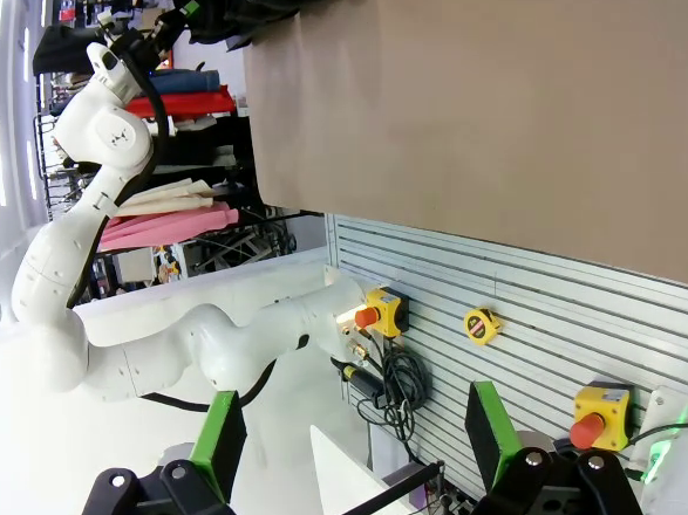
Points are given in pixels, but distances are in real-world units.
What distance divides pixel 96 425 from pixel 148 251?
8.170ft

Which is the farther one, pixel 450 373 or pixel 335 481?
pixel 335 481

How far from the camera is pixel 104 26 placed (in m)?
0.586

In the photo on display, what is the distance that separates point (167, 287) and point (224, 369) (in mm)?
1308

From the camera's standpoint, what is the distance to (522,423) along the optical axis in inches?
25.91

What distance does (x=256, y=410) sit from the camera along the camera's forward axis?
204.9 cm

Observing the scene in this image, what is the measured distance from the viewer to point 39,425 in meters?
1.179

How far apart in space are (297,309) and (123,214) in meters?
1.137

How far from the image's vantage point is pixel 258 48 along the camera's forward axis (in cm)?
87.0

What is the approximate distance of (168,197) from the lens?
1.726 metres

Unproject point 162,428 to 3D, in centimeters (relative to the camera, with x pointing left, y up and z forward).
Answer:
(74.0, -69.0, 152.5)

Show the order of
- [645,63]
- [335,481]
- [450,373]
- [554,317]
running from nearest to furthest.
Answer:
[645,63] < [554,317] < [450,373] < [335,481]

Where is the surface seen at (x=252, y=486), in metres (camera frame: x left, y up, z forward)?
(0.501, -1.238, 2.047)

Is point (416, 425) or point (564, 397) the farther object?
point (416, 425)

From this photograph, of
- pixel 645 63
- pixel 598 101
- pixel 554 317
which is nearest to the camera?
pixel 645 63

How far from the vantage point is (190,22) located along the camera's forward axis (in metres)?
0.670

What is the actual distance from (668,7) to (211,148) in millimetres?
1805

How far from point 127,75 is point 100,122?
0.092 m

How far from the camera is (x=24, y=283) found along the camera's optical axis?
550mm

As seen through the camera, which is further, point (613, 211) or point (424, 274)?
point (424, 274)

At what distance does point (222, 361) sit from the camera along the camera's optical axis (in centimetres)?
77.4

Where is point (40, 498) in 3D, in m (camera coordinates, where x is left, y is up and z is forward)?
(1.171, -0.907, 1.139)

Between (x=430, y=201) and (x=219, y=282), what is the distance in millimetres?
1557
